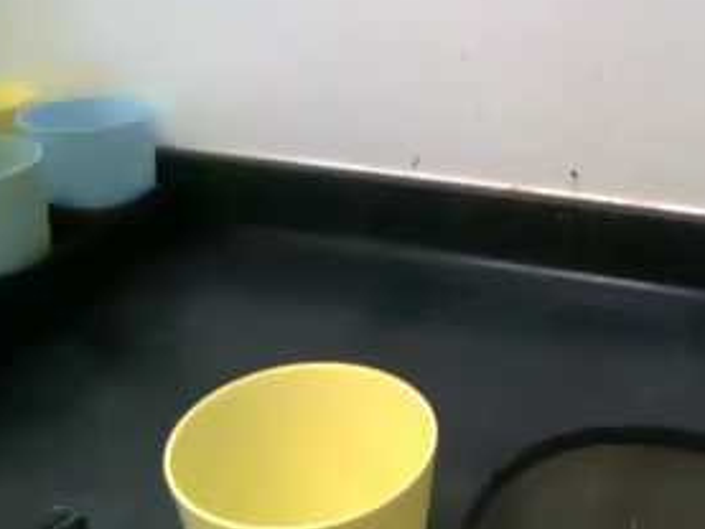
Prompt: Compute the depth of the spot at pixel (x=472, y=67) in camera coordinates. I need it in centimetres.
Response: 48.6 centimetres

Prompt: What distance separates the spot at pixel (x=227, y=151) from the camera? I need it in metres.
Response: 0.580 metres

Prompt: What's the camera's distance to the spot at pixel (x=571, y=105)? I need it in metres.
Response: 0.470 metres

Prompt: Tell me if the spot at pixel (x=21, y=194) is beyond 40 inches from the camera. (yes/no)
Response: no

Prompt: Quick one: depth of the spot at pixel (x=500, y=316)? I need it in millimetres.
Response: 459 millimetres

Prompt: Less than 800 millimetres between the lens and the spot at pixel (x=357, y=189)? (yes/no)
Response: yes

